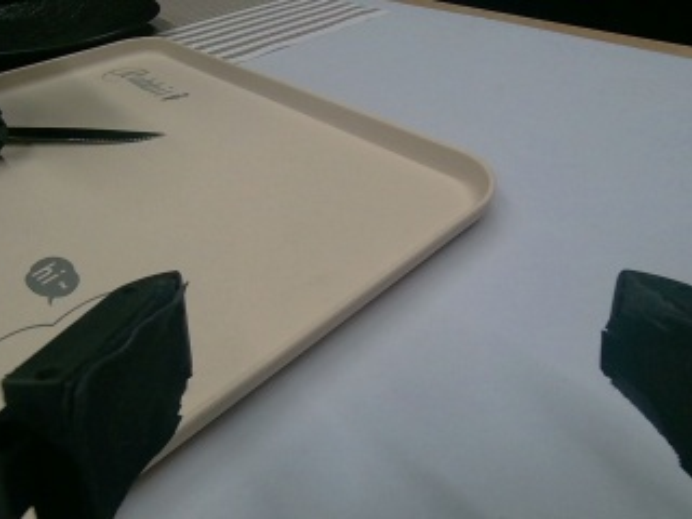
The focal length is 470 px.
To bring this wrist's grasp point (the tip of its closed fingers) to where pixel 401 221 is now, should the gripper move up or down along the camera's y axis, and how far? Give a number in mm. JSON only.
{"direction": "up", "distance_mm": 24}

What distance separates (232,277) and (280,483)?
0.089 m

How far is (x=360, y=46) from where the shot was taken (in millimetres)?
416

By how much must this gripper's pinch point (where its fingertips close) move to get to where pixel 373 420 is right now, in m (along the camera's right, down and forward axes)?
(-0.002, 0.044, 0.034)

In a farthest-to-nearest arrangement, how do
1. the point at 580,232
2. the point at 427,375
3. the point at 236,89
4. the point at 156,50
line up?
the point at 156,50, the point at 236,89, the point at 580,232, the point at 427,375

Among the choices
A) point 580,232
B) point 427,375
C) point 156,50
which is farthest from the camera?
point 156,50

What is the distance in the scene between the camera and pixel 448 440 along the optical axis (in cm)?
14.0

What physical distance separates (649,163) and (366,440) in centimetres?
22.1

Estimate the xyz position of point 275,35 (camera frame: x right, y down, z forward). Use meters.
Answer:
(-0.067, -0.215, 0.452)

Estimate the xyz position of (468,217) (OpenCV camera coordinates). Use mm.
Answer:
(53, -18, 203)

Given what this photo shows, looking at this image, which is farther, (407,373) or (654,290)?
(407,373)

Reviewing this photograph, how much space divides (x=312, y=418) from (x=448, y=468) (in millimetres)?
43

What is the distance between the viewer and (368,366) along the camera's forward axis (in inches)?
6.37

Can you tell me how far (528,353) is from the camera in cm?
16.3

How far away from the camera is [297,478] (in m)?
0.134

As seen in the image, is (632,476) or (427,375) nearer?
(632,476)

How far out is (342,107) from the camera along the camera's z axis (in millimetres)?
287

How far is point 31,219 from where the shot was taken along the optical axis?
0.236 metres

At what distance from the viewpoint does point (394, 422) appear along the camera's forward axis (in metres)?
0.146

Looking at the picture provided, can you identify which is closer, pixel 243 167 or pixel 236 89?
pixel 243 167

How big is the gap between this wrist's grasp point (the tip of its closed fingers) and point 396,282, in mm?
80

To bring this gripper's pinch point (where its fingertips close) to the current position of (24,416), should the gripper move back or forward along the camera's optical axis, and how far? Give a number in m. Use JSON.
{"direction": "back", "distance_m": 0.053}

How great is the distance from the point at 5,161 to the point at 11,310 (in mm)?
143

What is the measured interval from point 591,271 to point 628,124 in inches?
5.84

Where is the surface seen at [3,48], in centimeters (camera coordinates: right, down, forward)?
(-30.9, -19.0, 42.6)

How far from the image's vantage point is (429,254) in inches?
7.64

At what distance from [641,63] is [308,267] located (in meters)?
0.331
